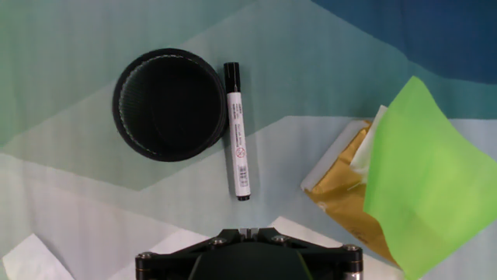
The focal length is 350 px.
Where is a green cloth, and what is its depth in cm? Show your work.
Position in the image: (430, 201)
Opposite edges: (378, 126), (467, 240)
Size in pixels = sqrt((467 - 378)^2 + (240 - 126)^2) = 145 px
Real size ≈ 14.1 cm
Distance = focal length * real size / size in pixels = 350 * 14.1 / 145 = 34.0 cm
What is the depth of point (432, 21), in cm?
38.8
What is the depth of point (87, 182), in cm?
38.5
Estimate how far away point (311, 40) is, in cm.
38.6
